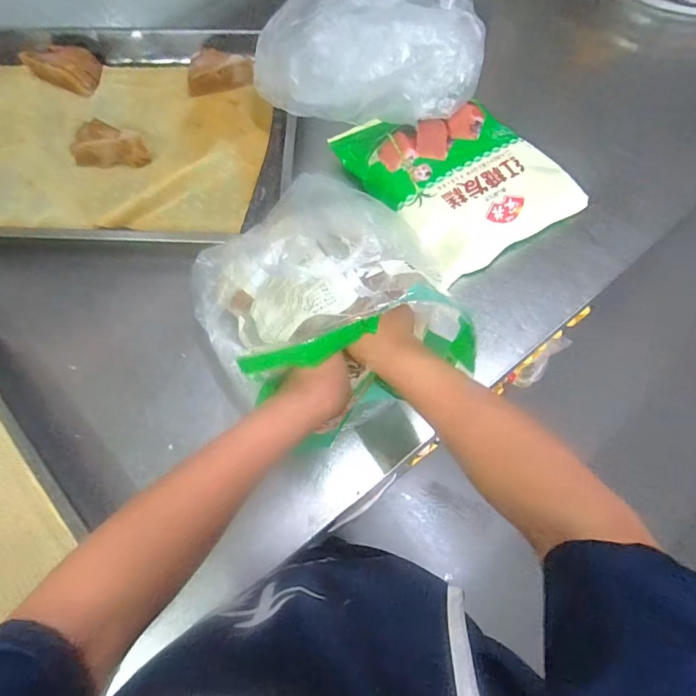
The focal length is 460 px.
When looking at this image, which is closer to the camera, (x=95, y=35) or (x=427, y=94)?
(x=427, y=94)

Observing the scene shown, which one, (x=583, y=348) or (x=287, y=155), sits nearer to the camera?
(x=287, y=155)

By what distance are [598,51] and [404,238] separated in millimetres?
747

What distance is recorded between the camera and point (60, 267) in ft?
2.124

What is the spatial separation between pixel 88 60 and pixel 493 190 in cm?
70.6

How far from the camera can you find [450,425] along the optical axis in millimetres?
361

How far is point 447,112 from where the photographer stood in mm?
643

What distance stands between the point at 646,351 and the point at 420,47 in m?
1.189

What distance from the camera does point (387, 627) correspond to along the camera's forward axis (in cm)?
28.2

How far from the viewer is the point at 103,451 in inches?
21.84

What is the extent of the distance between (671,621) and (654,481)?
134.3cm

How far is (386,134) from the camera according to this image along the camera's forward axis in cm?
67.2

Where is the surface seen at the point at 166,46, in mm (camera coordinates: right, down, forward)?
(-311, -518, 795)

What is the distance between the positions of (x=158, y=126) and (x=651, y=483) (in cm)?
150.3

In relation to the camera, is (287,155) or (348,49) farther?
(287,155)

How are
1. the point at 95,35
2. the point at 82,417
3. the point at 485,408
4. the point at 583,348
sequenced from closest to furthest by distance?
the point at 485,408
the point at 82,417
the point at 95,35
the point at 583,348

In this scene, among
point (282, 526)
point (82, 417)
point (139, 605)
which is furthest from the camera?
point (82, 417)

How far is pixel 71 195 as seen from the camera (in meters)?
0.714

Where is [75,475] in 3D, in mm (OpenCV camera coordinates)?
(-322, 151, 546)

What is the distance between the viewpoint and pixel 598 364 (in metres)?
1.499

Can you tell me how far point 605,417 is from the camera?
58.00 inches

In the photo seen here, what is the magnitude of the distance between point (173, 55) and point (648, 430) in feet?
4.907

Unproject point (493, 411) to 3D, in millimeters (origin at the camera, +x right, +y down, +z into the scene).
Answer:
(107, 46, 339)
